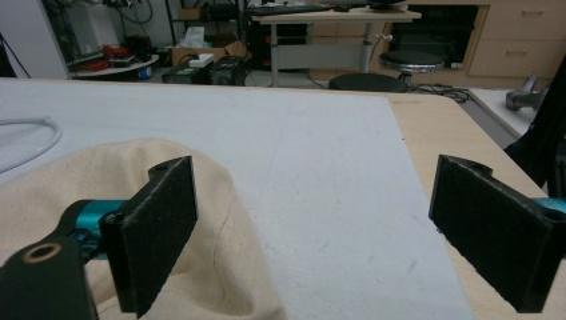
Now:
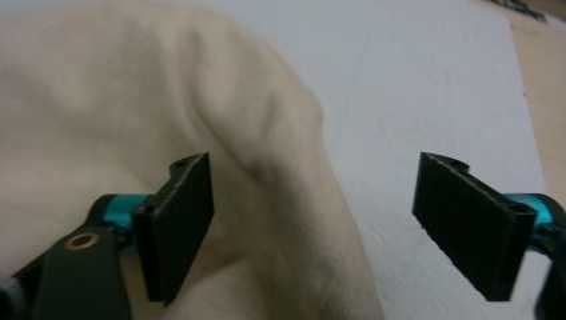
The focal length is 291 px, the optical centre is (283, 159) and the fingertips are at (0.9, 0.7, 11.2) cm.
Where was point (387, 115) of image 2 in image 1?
[296, 175]
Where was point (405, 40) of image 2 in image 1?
[308, 129]
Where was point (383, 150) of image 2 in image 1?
[294, 197]
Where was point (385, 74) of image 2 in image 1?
[293, 152]
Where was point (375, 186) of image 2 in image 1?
[289, 219]
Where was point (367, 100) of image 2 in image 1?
[281, 171]
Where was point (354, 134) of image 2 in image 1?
[272, 192]
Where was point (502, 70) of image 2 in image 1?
[384, 128]
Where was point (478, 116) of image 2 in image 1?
[366, 160]
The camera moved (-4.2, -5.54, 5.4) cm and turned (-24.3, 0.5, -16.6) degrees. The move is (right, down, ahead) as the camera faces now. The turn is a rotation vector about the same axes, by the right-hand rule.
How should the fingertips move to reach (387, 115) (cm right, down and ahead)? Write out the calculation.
In image 1: (296, 175)
Lens distortion: small
With the camera's turn undone = (296, 175) rotated by (24.3, -0.5, 16.6) degrees = (308, 51)
Shift in x = 308 - 387 = -79 px
Pixels from centre = 308 - 283 = 25 px
Depth = (focal length · move right - pixels from centre · move ahead) / shift = (291 · (-4.2) - 25 · 5.4) / (-79) = (-1222.2 - 135) / (-79) = -1357.2 / (-79) = 17.2 cm
Right of the camera = (x - centre x) · depth / focal length = (387 - 283) · 17.2 / 291 = 6.1 cm
Down from the camera = (y - centre y) · depth / focal length = (115 - 159) · 17.2 / 291 = -2.6 cm
Offset = (right, down, depth) - fingertips = (6.1, -2.6, 17.2) - (0.9, 0.7, 11.2) = (5.2, -3.3, 6.0) cm
Between the fingers? no
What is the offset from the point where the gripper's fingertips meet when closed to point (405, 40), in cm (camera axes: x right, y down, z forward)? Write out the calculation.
In image 1: (308, 129)
Lens distortion: small
With the camera's turn undone = (308, 129) rotated by (24.3, -0.5, 16.6) degrees = (337, 2)
Shift in x = 337 - 405 = -68 px
Pixels from centre = 337 - 283 = 54 px
Depth = (focal length · move right - pixels from centre · move ahead) / shift = (291 · (-4.2) - 54 · 5.4) / (-68) = (-1222.2 - 291.6) / (-68) = -1513.8 / (-68) = 22.3 cm
Right of the camera ≈ 9.4 cm
Down from the camera ≈ -9.2 cm
Offset = (right, down, depth) - fingertips = (9.4, -9.2, 22.3) - (0.9, 0.7, 11.2) = (8.5, -9.9, 11.1) cm
Between the fingers? no
